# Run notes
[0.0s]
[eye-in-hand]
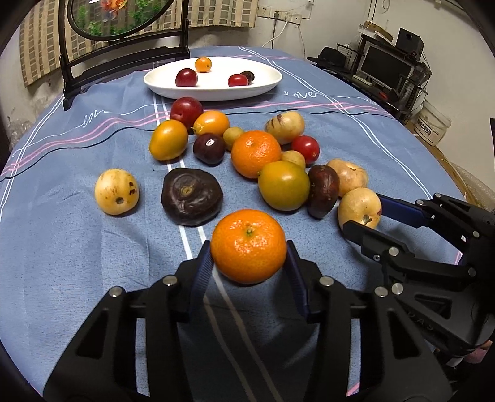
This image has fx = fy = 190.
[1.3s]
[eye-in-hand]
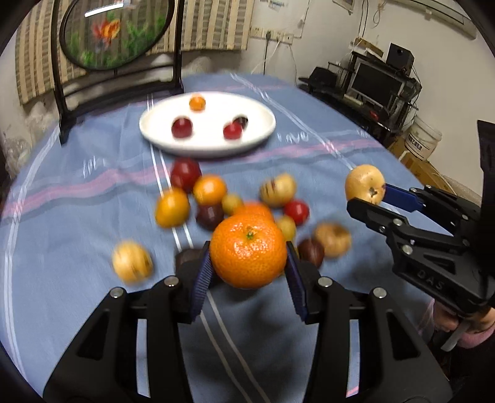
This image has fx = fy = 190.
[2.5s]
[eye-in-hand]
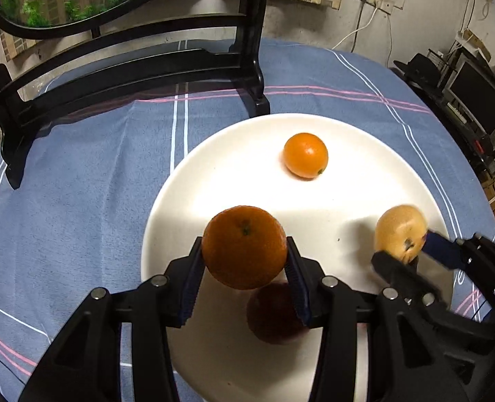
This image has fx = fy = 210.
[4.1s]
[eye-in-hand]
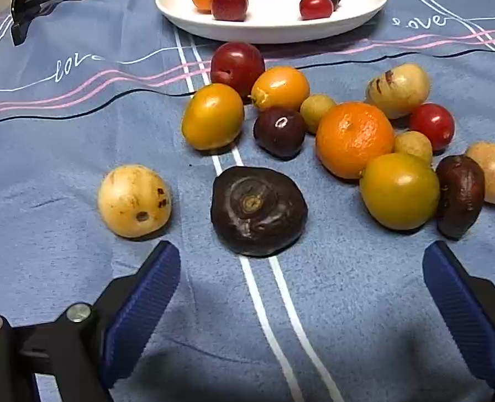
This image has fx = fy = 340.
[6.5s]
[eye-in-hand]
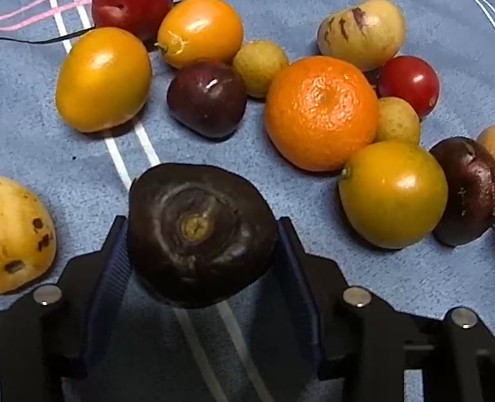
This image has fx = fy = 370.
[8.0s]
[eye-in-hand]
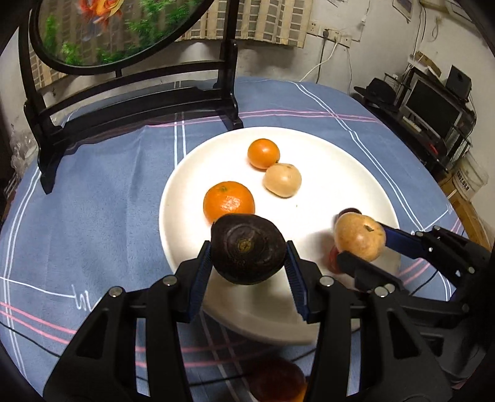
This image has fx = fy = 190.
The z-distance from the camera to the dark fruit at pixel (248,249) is 10.5 cm.
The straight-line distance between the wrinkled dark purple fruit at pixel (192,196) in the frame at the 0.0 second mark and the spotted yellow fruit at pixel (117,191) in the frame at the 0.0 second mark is 6.0 cm.
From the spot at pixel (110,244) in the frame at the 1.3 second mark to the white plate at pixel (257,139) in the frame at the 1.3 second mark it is 24.0 cm.
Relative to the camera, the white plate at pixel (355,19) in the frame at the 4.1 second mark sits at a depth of 24.8 cm.
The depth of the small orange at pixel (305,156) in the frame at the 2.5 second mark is 15.5 cm.
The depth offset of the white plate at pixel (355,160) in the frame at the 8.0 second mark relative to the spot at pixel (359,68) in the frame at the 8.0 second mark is -65.2 cm.
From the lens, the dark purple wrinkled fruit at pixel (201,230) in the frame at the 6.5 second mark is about 10.8 cm away.
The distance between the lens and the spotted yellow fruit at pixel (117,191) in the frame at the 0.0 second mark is 11.8 cm.
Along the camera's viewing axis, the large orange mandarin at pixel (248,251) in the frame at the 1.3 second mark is 9.4 cm out.
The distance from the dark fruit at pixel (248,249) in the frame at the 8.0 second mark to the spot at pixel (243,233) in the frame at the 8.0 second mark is 1.0 cm.
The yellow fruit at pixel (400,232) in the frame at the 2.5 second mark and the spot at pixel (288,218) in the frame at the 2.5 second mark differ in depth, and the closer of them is the yellow fruit at pixel (400,232) in the frame at the 2.5 second mark.
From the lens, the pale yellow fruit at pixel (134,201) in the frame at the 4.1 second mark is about 15.9 cm away.
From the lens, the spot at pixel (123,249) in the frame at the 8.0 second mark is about 15.1 cm away.
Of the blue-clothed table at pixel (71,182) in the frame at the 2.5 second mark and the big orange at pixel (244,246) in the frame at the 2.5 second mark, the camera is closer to the big orange.
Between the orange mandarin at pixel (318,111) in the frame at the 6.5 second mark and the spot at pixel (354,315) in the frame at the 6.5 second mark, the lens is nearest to the spot at pixel (354,315) in the frame at the 6.5 second mark.
